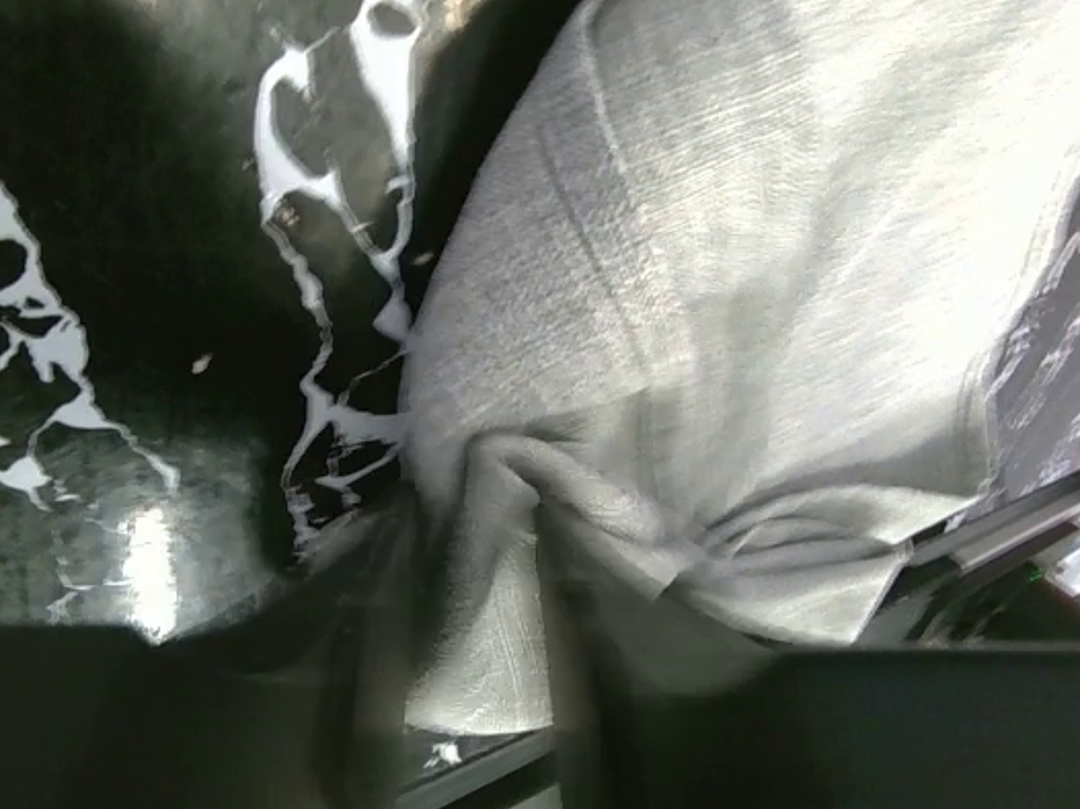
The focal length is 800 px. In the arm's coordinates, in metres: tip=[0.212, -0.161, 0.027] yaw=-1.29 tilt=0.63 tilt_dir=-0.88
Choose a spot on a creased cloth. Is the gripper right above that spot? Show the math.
Creased cloth: pixel (756, 235)
Spot straight below the gripper: (481, 499)
Error right in the image ≈ 0.065 m
Error up in the image ≈ 0.037 m
Image right, in the arm's axes = (cos(yaw), sin(yaw)) = (cos(-1.29), sin(-1.29)) = (0.277, -0.961)
Image up, in the arm's axes = (-sin(yaw), cos(yaw)) = (0.961, 0.277)
Move = error right · image right + error up · image up = 0.065 · (0.277, -0.961) + 0.037 · (0.961, 0.277) = (0.054, -0.052) m
New position = tip + move = (0.212, -0.161) + (0.054, -0.052) = (0.266, -0.213) m
Distance to move = √(0.054² + (-0.052)²) = 0.075 m
Lined up (within 0.02 m)? 0.075 ≥ 0.02, so no
